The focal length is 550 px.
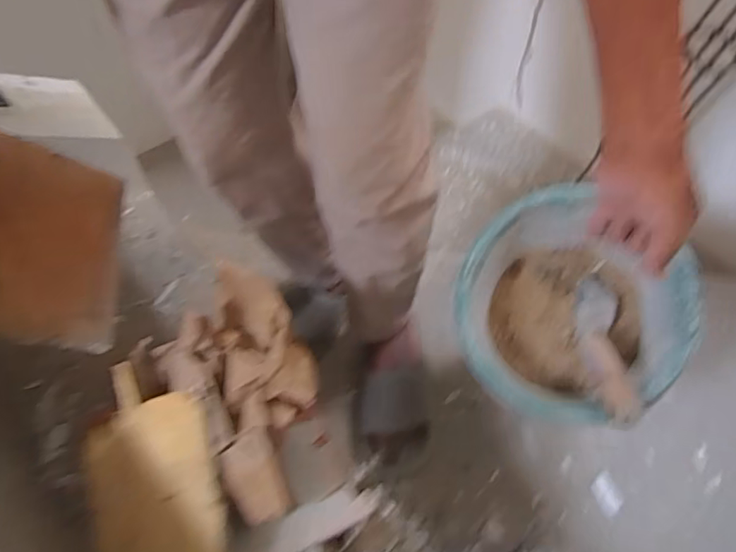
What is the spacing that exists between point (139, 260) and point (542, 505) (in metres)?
0.636

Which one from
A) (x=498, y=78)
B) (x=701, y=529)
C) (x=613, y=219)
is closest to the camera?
(x=613, y=219)

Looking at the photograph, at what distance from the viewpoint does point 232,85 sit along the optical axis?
486mm

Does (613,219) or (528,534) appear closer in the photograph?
(613,219)

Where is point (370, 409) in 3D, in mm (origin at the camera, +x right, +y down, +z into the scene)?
(3, 192, 787)

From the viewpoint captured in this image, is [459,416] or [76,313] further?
[459,416]

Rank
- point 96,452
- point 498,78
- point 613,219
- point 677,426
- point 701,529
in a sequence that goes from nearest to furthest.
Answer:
1. point 613,219
2. point 96,452
3. point 701,529
4. point 677,426
5. point 498,78

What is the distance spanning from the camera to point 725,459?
753mm

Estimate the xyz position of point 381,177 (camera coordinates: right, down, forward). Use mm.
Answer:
(12, -86, 480)

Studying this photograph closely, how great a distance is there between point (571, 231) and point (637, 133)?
296mm

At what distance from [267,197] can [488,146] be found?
0.854 meters

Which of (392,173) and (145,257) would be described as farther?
(145,257)

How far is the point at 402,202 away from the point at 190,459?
31.8cm

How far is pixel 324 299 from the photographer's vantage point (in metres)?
0.856

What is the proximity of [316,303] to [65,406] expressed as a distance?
360 mm

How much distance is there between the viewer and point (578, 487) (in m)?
0.744

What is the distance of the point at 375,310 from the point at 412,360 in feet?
0.423

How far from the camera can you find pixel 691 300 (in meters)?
0.596

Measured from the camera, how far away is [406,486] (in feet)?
2.496

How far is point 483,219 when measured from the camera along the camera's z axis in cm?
123.1

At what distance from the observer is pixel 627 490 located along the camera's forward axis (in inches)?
29.88

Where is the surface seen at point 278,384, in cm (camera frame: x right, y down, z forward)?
(-8.8, 10.7, 54.2)

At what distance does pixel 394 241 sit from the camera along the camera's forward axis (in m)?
0.562
